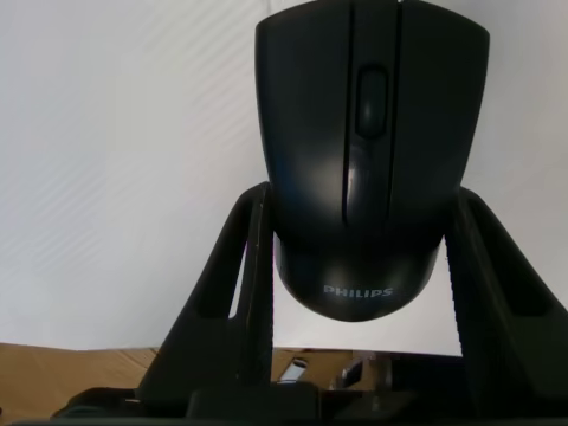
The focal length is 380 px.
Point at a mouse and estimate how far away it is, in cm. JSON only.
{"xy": [372, 64], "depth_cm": 9.2}
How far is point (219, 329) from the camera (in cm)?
8.1
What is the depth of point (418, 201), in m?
0.10
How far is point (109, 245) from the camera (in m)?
0.24
